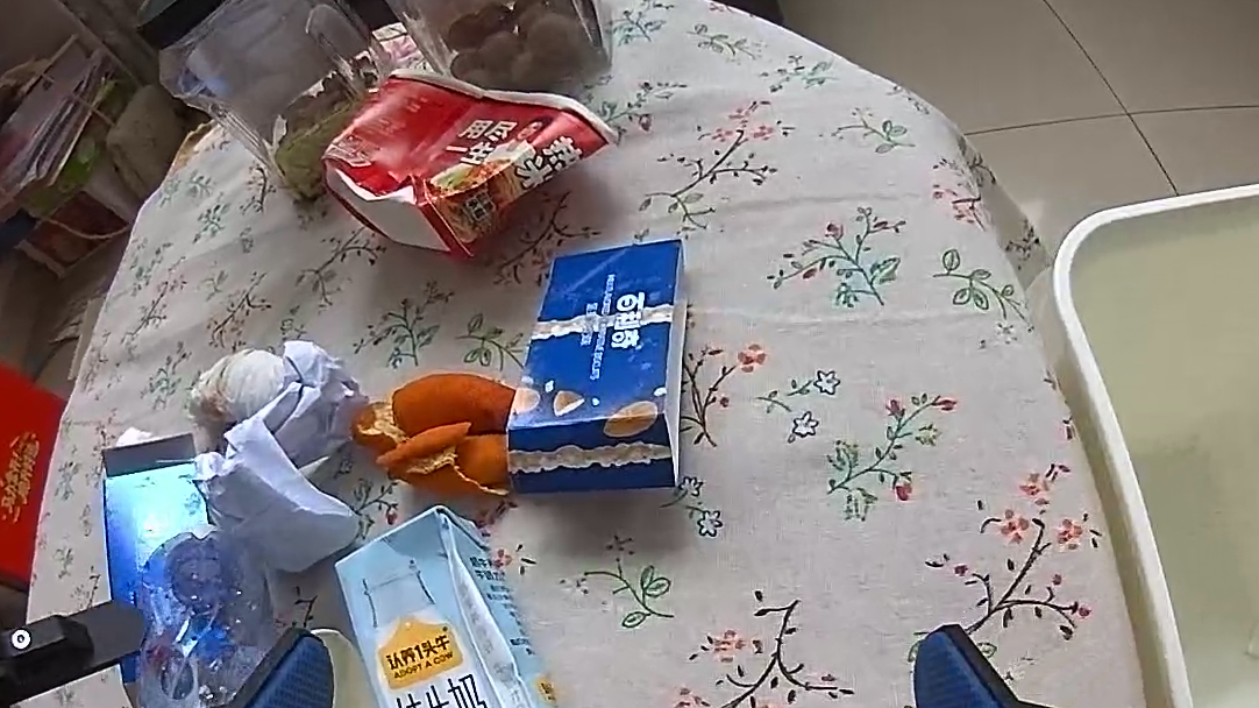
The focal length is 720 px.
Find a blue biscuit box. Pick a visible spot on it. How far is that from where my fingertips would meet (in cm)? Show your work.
Where the fingertips would meet: at (633, 637), depth ≈ 12.9 cm
Blue biscuit box: at (598, 395), depth ≈ 23.9 cm
Forward = object depth - fingertip depth = 23.9 - 12.9 = 11.0 cm
Right of the fingertips ≈ -1.1 cm
Down from the fingertips ≈ -5.1 cm
Distance = √(forward² + right² + down²) = √(11.0² + (-1.1)² + (-5.1)²) = 12.2 cm
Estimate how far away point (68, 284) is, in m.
1.088
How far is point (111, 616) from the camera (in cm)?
15.7
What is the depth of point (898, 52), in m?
0.649
